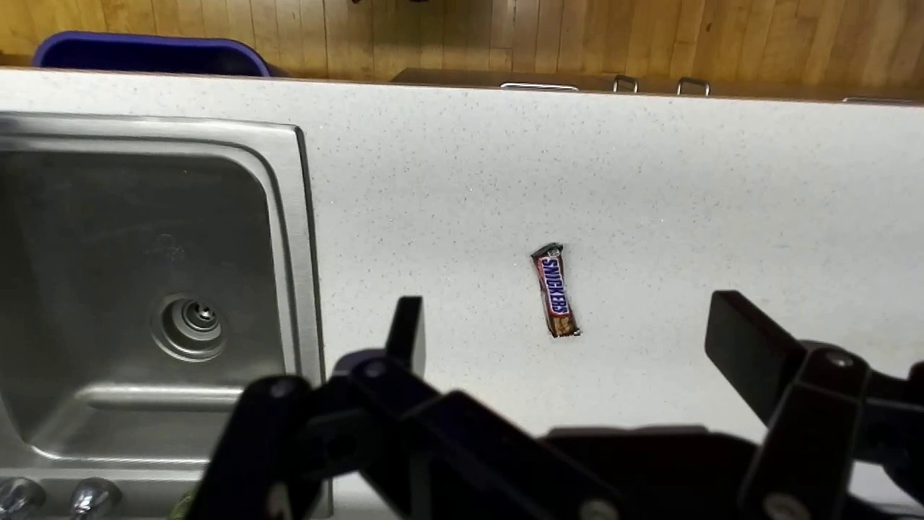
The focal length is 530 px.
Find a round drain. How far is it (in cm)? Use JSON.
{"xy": [188, 318], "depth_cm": 79.5}
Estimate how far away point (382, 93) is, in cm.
53.3
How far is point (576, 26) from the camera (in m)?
1.32
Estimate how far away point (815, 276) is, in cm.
62.5
